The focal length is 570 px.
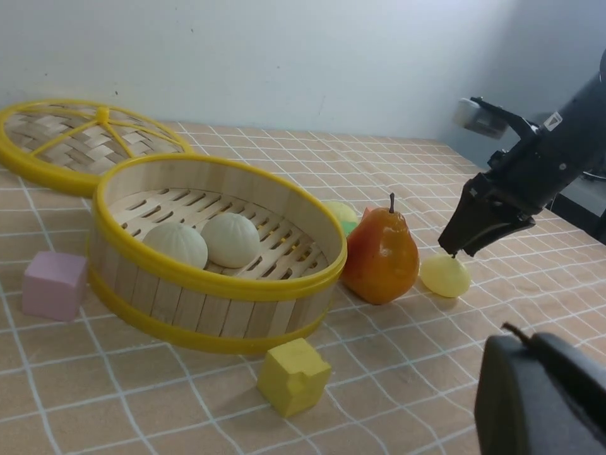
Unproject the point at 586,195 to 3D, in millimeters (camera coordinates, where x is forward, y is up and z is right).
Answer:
(1179, 65, 580)

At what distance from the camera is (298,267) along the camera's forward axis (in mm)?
519

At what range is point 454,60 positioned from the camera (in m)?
1.063

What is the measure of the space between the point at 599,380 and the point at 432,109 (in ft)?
3.498

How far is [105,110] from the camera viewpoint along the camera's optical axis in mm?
662

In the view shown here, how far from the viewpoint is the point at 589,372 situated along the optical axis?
99 millimetres

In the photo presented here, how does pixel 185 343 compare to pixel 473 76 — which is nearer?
pixel 185 343

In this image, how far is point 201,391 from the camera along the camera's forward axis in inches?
15.59

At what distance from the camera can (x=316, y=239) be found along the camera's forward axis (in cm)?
55.4

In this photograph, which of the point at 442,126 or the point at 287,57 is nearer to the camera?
the point at 287,57

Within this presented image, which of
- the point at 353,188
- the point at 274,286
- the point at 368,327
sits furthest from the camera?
the point at 353,188

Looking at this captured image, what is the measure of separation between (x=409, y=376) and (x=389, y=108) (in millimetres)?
664

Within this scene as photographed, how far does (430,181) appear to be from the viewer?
92.2cm

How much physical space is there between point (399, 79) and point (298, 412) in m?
0.746

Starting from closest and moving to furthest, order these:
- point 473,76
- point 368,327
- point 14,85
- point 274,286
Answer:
point 274,286
point 368,327
point 14,85
point 473,76

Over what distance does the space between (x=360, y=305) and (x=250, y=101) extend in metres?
0.442

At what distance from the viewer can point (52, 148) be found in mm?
585

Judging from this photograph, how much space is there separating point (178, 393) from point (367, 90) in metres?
0.721

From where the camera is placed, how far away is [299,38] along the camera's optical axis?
85.6 cm

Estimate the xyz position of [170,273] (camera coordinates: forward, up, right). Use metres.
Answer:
(0.405, -0.033, -0.095)

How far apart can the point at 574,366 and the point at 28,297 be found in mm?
386

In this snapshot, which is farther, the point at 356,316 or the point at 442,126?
the point at 442,126

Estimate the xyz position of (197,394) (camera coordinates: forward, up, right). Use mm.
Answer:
(393, -115, -73)
